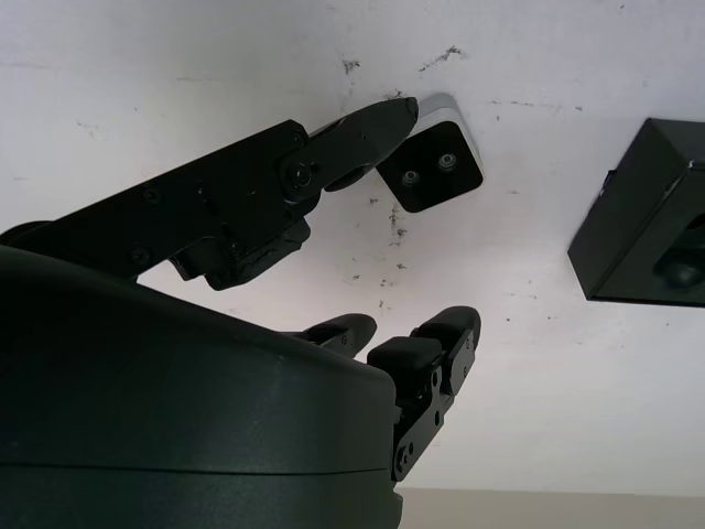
Operator: is pixel 516,459 behind pixel 494,149 depth-wise
Robot: yes
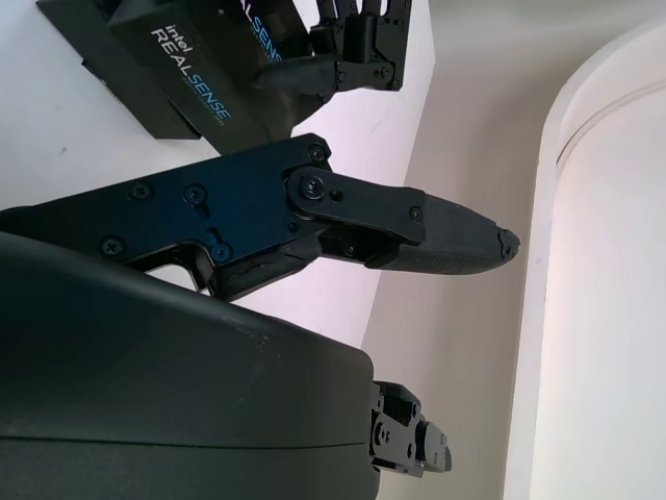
Operator: is pixel 475,152 behind pixel 368,345 depth-wise
Robot: yes
